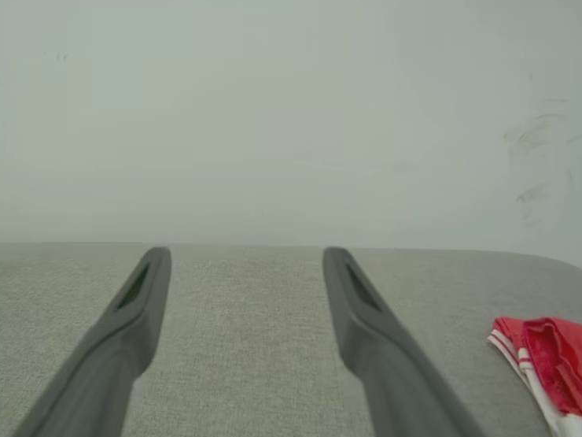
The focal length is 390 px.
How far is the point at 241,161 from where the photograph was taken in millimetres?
645

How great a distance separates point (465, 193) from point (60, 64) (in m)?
0.691

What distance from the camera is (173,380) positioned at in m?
0.269

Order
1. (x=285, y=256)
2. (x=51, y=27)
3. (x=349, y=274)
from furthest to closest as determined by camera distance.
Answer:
1. (x=51, y=27)
2. (x=285, y=256)
3. (x=349, y=274)

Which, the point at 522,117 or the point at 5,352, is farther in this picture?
the point at 522,117

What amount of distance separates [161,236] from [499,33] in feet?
2.003

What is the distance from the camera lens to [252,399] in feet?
0.849

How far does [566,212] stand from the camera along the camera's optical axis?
659 millimetres

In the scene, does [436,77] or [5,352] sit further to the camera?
[436,77]

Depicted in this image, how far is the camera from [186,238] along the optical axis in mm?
695

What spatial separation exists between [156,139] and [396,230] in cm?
43.6

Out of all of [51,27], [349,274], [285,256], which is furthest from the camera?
[51,27]

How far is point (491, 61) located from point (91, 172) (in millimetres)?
659

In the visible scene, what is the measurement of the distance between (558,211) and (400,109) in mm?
304

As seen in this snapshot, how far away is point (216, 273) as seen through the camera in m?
0.417

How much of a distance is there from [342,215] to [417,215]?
0.397 ft

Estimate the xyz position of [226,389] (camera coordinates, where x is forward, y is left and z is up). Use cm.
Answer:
(26.6, 4.6, -12.2)

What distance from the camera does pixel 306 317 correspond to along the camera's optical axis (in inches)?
13.63

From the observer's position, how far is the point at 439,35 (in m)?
0.577

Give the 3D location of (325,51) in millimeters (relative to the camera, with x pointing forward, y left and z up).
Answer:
(587, -49, 245)

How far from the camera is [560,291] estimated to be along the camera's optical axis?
424mm

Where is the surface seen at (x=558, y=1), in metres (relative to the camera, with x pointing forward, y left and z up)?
(0.560, -0.355, 0.289)

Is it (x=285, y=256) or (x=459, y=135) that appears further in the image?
(x=459, y=135)
